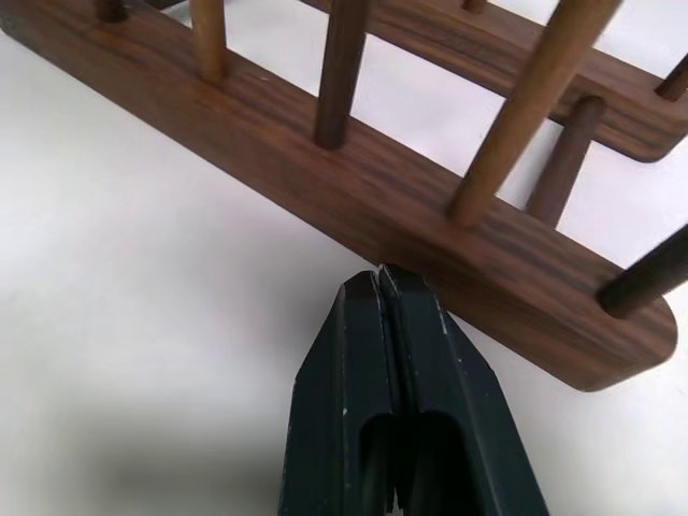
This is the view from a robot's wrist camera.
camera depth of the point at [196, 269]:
4.3 in
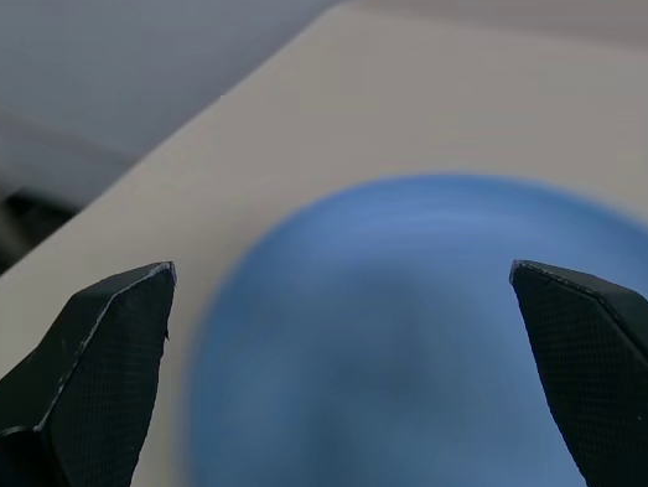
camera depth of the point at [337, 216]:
8.4 in
